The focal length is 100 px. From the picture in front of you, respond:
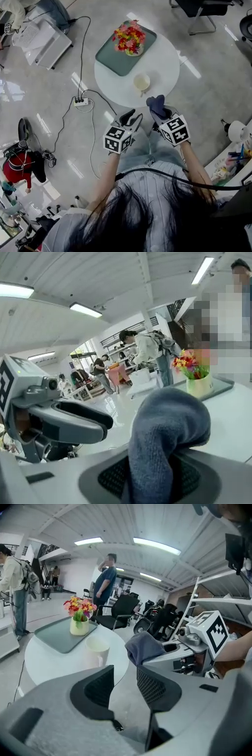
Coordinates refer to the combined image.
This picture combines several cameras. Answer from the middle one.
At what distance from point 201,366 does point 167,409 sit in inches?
13.07

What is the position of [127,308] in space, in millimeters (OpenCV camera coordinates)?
(-34, -2641, 3615)

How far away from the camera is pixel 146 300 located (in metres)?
3.337

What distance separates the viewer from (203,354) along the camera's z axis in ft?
0.880

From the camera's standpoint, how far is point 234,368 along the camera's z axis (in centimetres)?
149.0

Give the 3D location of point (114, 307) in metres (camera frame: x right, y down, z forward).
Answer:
(-0.460, -2.420, 3.271)

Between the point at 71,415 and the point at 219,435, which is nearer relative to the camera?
the point at 71,415

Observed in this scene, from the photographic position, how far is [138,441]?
63 mm

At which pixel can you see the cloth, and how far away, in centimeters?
(162, 420), 6.9 centimeters

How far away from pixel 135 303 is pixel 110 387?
125.35 inches

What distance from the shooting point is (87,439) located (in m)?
0.103

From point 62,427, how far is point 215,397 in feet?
1.429

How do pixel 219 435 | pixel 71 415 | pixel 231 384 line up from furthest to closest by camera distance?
pixel 231 384 > pixel 219 435 > pixel 71 415

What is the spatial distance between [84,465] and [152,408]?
2.65 inches

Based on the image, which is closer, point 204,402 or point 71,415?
point 71,415

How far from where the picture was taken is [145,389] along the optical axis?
1461 millimetres

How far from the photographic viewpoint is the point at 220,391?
276 mm

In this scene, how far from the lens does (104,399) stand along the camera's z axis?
3.411 metres
